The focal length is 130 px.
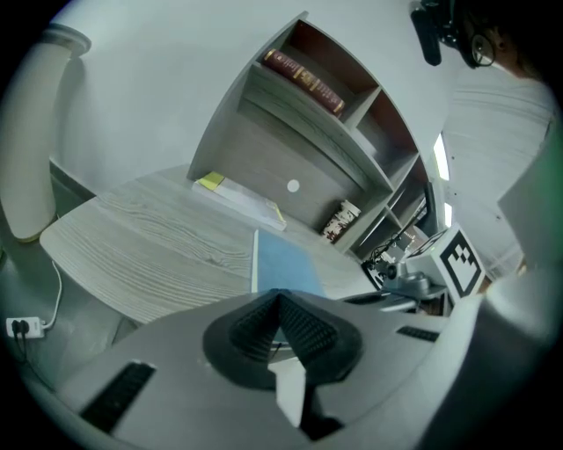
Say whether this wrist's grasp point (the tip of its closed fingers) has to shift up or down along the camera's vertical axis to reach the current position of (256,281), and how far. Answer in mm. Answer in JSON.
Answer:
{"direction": "down", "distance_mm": 28}

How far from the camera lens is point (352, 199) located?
0.562m

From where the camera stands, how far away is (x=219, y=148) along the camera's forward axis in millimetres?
377

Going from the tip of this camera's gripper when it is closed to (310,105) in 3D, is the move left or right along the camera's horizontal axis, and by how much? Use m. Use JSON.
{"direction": "right", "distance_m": 0.069}

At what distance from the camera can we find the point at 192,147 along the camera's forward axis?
370 millimetres

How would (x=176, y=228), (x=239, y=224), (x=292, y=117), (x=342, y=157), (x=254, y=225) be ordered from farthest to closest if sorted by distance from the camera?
1. (x=342, y=157)
2. (x=292, y=117)
3. (x=254, y=225)
4. (x=239, y=224)
5. (x=176, y=228)

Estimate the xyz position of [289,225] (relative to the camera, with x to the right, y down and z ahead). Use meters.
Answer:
(0.032, 0.003, 0.451)

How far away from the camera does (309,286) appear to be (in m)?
0.231

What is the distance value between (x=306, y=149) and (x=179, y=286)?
501mm

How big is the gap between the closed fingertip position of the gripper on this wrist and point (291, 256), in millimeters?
181

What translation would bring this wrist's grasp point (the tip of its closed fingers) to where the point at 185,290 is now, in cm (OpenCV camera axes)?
(-10.7, 1.5, 0.3)

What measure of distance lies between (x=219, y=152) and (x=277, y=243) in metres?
0.354

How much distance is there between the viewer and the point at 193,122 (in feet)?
1.080

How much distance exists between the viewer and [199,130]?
348 millimetres

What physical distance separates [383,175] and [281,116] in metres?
0.389

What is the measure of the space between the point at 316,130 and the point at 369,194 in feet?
1.172

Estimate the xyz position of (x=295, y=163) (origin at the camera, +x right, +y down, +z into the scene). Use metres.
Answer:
(0.053, -0.223, 0.452)

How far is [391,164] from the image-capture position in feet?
1.478

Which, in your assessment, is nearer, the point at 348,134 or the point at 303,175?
the point at 348,134

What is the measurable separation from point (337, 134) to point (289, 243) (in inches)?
13.91

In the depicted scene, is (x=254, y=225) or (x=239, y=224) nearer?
(x=239, y=224)

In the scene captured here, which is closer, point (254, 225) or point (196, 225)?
point (196, 225)

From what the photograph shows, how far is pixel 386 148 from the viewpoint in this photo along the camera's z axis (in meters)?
0.445

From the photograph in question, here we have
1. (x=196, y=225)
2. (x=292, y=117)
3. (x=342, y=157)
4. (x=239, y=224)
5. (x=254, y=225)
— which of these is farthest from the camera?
(x=342, y=157)

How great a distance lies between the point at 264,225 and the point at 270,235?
0.036m

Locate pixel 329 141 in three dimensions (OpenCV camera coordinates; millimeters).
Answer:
(170, -289, 404)

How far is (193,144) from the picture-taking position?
14.48 inches
